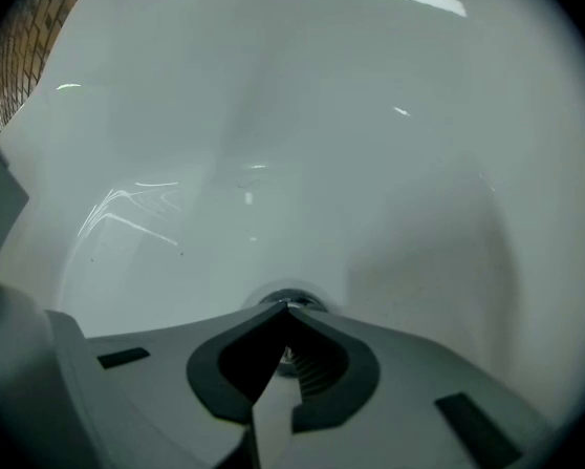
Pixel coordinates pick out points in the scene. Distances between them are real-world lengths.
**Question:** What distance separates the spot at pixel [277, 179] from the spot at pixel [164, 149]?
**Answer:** 169mm

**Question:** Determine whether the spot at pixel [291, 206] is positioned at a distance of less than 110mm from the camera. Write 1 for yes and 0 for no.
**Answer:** 0

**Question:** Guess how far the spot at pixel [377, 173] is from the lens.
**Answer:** 132mm

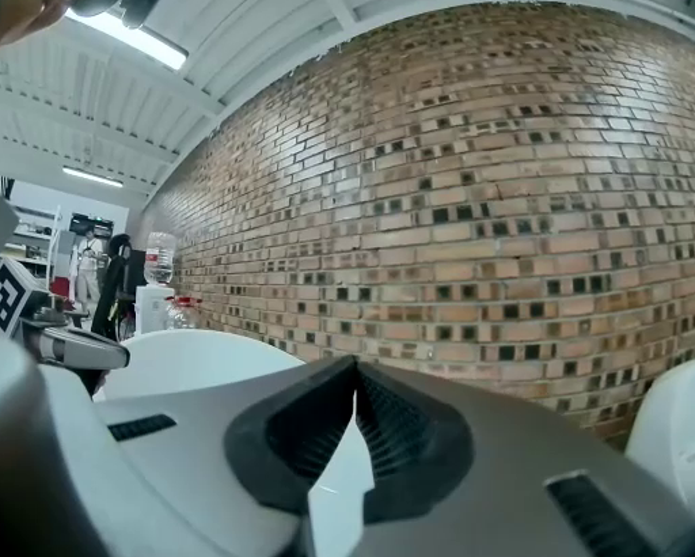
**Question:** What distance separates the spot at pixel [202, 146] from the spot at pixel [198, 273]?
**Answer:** 1458mm

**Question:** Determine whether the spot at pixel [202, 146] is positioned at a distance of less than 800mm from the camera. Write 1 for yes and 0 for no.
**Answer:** 0

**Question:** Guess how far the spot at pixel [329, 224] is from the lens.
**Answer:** 773mm

